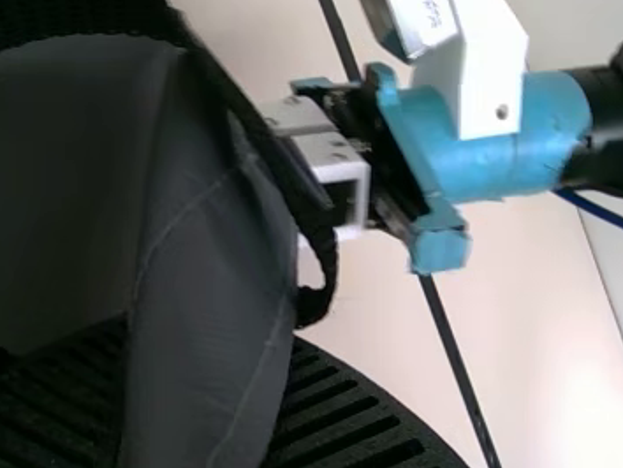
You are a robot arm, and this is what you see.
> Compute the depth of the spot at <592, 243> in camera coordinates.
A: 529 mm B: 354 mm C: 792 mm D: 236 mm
C
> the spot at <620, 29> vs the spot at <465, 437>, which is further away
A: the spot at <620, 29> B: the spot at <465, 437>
A
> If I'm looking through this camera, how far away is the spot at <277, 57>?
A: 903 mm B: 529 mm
B
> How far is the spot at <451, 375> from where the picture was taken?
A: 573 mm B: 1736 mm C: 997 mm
A
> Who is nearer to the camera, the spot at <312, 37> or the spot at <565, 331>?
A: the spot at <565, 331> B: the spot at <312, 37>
B
